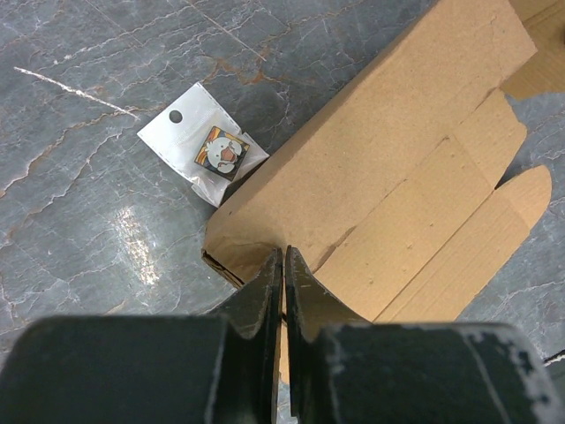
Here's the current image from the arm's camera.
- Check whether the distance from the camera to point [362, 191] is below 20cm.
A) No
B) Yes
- B
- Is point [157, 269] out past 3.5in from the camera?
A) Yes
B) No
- A
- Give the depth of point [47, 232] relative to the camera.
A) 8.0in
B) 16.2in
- A
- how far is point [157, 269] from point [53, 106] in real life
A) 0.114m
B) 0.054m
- A
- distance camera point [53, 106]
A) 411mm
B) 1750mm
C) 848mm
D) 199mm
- D
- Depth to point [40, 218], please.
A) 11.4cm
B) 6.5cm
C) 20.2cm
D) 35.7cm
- C
